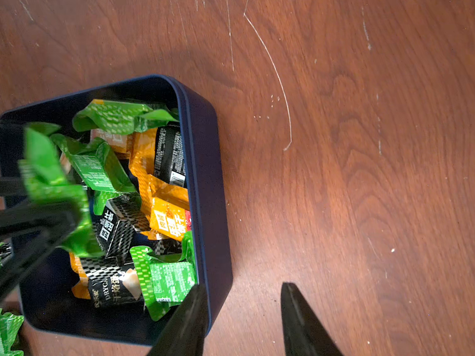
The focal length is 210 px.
Using clock directions with 12 straight ahead, is the green packet at (x=123, y=118) nearer 3 o'clock or 9 o'clock for someone in front of the camera facing it? -> 3 o'clock.
If the camera rolled a full turn around its lens axis, which side of the image would the green packet at (x=123, y=118) be on, left or right? -> Left.
Would the storage box at (x=57, y=312) mostly fit inside a crop of the image's left half? -> Yes.
